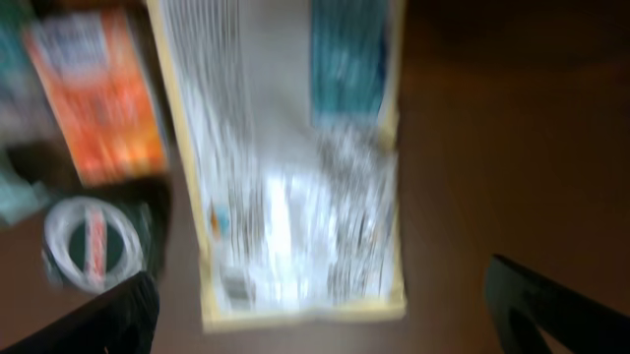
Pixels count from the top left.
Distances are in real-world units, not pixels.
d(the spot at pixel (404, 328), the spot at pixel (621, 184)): 16.7 cm
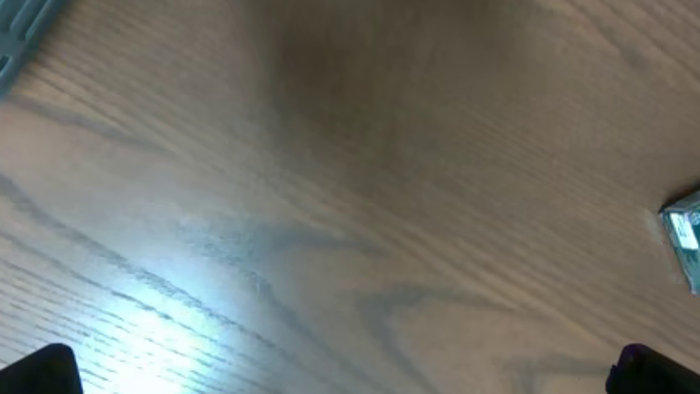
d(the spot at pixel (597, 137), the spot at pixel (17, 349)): 37.9 cm
